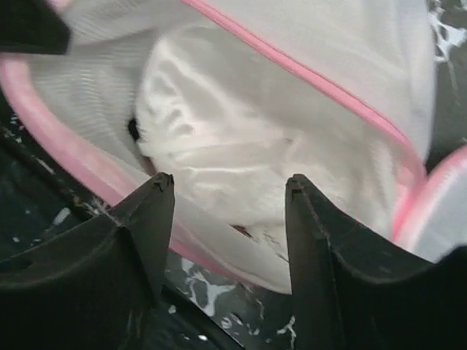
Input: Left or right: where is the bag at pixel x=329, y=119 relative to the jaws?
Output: Going by the photo, right.
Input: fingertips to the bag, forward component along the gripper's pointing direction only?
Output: Estimated 5.9 cm.
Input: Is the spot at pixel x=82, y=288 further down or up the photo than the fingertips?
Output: The spot at pixel x=82, y=288 is further down in the photo.
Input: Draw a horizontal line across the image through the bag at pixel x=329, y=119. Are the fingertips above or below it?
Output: The fingertips appear below the bag at pixel x=329, y=119 in the image.
